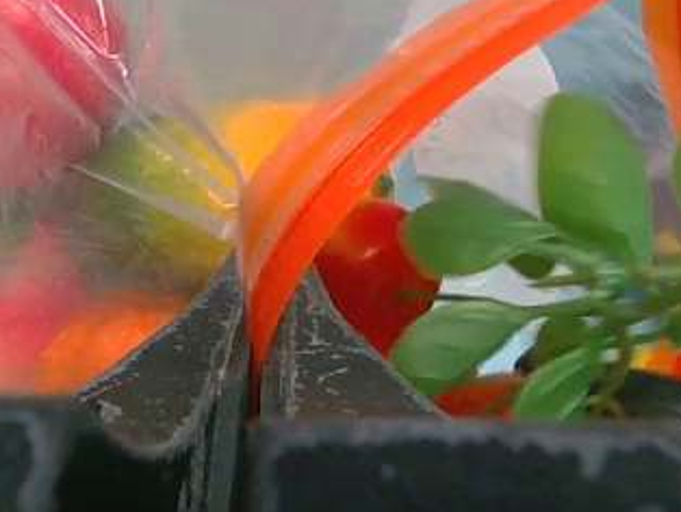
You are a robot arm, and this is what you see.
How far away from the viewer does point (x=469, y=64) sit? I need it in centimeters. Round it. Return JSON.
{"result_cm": 11}

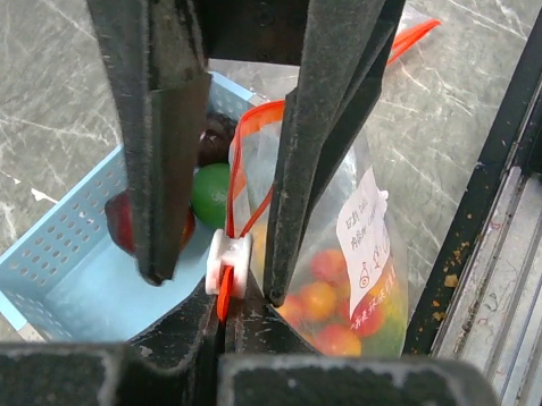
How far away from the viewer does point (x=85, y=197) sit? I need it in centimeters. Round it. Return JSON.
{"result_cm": 41}

